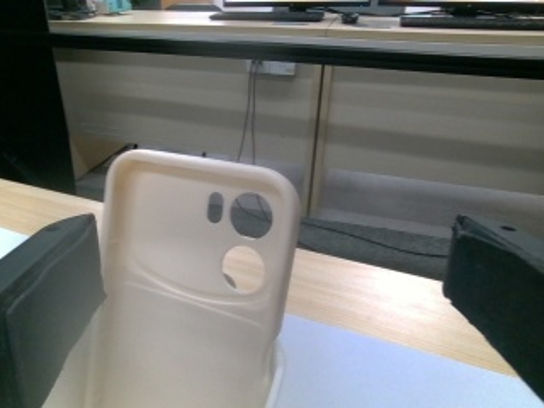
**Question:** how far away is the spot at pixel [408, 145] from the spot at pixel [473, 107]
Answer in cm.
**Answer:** 21

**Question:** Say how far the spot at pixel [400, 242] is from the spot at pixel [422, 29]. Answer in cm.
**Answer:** 77

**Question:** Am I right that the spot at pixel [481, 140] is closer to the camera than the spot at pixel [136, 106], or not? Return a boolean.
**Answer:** True

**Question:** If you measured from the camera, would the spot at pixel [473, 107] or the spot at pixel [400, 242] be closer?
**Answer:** spot at pixel [473, 107]

